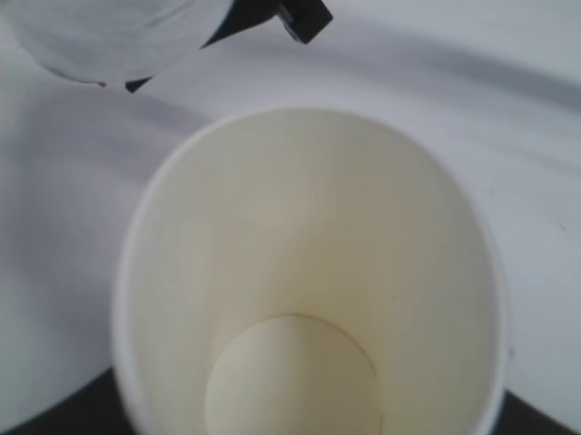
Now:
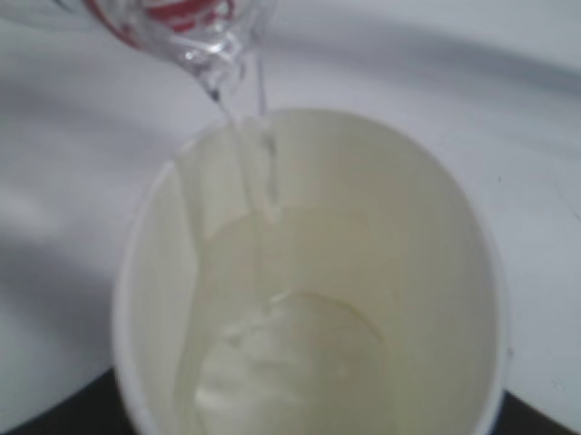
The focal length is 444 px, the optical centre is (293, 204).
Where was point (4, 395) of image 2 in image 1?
[42, 355]
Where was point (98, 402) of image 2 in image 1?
on the gripper
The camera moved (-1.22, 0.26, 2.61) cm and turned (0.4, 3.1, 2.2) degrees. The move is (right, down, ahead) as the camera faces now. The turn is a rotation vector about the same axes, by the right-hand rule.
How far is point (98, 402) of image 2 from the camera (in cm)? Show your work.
Match in image 1: it moves with the camera, so can't triangulate
Depth by eye ≈ 7.2 cm
